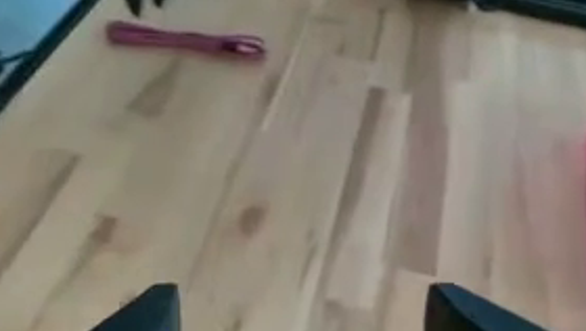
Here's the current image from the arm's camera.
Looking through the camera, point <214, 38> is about 0.718 m away.
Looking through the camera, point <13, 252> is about 0.496 m away.
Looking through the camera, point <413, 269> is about 0.541 m away.
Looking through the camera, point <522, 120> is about 0.705 m away.
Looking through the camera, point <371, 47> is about 0.764 m away.
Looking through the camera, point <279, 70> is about 0.709 m away.
